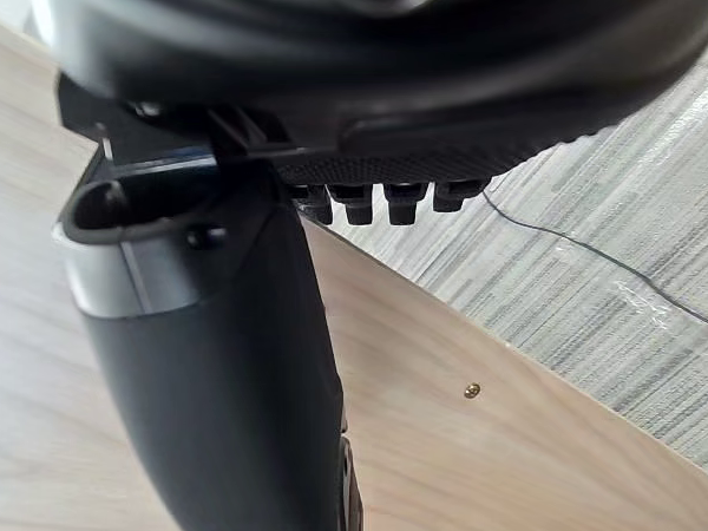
- Of the two, the spot at (630, 126) and the spot at (48, 244), which is closest to the camera?
- Depth-wise, of the spot at (630, 126) and the spot at (48, 244), the nearer is the spot at (48, 244).
- Which is the more distant of the spot at (552, 221) and the spot at (183, 136)?
- Comparing the spot at (552, 221) with the spot at (183, 136), the object at greater depth is the spot at (552, 221).
- Compared with the spot at (617, 327), is the spot at (536, 212) closer to the camera? Write 1 for yes and 0 for no.
- 0
- Give me the range from the camera to the spot at (532, 197). Roughly is fine.
- By my estimate, the spot at (532, 197) is 107 cm from the camera.
